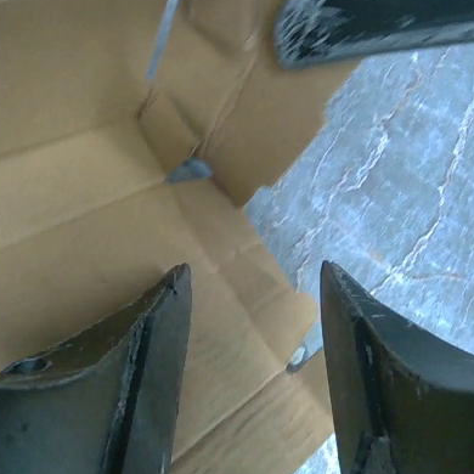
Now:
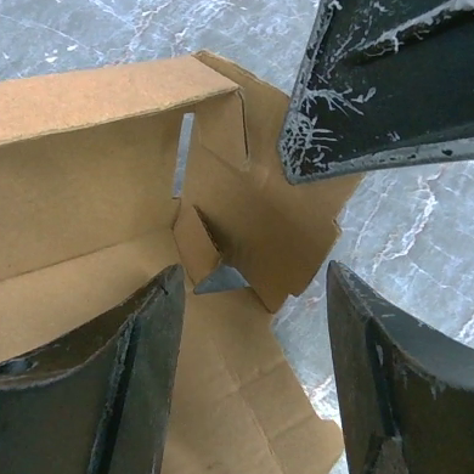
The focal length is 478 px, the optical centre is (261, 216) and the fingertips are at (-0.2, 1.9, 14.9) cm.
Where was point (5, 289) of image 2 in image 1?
out of view
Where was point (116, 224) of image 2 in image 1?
[78, 110]
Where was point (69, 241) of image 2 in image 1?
[19, 130]
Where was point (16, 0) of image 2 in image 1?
out of view
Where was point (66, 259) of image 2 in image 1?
[15, 150]
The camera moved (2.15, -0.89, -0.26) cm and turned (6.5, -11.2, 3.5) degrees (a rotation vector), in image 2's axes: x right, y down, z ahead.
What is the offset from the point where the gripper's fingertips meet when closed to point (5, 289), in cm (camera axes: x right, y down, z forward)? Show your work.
Same point in image 1: out of view, so can't triangulate
Estimated depth: about 16.0 cm
Right of the camera = (x - centre x) * depth / focal length = (5 - 261) * 16.0 / 478 = -8.6 cm
Down from the camera = (y - centre y) * depth / focal length = (289 - 216) * 16.0 / 478 = 2.4 cm
Offset = (right, down, depth) - fingertips = (-8.6, 2.4, 16.0) - (-0.2, 1.9, 14.9) = (-8.4, 0.5, 1.1) cm
Would closing now pinch that exact spot? no
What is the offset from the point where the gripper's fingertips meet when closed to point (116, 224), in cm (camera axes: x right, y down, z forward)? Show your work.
Same point in image 1: (78, 110)
Lens distortion: small
Corrected for the turn = (78, 110) rotated by (-6.5, 11.2, -3.5) degrees = (177, 178)
Shift in x = 177 - 116 = 61 px
Pixels from centre = 177 - 261 = -84 px
Depth = (focal length * move right - pixels from centre * move ahead) / shift = (478 * 2.15 - (-84) * (-0.26)) / 61 = (1027.7 - 21.84) / 61 = 1005.86 / 61 = 16.5 cm
Right of the camera = (x - centre x) * depth / focal length = (116 - 261) * 16.5 / 478 = -5.0 cm
Down from the camera = (y - centre y) * depth / focal length = (224 - 216) * 16.5 / 478 = 0.3 cm
Offset = (right, down, depth) - fingertips = (-5.0, 0.3, 16.5) - (-0.2, 1.9, 14.9) = (-4.8, -1.6, 1.6) cm
Would closing now pinch that exact spot? no
